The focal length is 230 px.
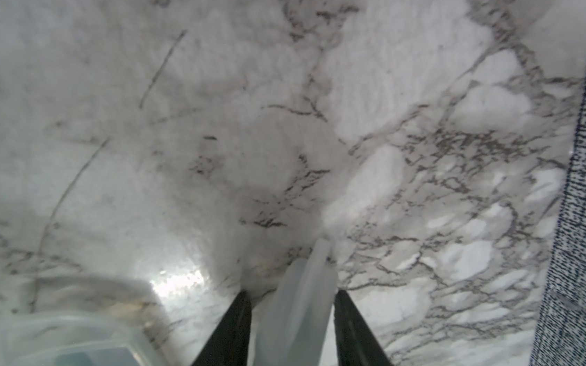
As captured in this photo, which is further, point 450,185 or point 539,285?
point 539,285

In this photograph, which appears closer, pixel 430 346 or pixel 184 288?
pixel 184 288

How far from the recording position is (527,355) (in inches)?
6.14

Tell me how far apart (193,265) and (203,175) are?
33 millimetres

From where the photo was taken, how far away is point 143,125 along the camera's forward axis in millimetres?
68

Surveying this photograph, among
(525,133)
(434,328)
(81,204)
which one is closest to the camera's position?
(81,204)

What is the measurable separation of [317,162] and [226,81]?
0.124 ft

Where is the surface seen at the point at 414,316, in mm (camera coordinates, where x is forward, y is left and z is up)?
(121, -62, -63)

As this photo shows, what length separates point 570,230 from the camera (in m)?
0.123

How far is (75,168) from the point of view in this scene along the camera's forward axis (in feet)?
0.224

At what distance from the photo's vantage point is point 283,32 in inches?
2.61

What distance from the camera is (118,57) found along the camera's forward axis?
62mm

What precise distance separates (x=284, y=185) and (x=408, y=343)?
0.370 ft

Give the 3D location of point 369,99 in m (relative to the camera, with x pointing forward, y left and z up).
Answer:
(0.077, -0.026, 0.026)

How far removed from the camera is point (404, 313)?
0.118m

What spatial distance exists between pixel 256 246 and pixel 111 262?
0.049 m

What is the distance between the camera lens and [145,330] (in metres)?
0.092

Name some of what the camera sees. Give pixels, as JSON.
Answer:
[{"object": "translucent case", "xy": [295, 316]}]
